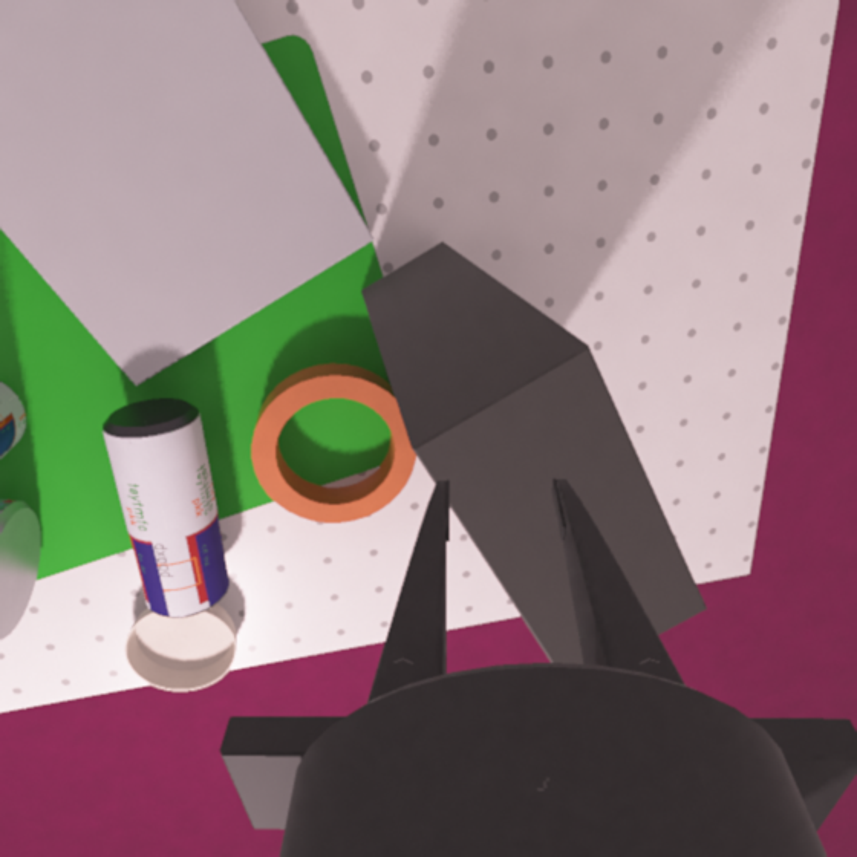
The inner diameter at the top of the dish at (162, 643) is 73 millimetres.
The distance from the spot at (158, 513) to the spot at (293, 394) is 104 millimetres.
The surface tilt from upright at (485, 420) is 89 degrees.
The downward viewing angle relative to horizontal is 65 degrees.
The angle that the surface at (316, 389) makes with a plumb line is 90 degrees.
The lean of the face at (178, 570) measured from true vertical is 81 degrees.
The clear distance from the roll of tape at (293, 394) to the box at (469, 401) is 14 millimetres.
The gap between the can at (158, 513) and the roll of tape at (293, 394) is 27 millimetres.
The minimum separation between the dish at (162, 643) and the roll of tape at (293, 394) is 99 millimetres.
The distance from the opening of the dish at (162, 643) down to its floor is 16 millimetres.
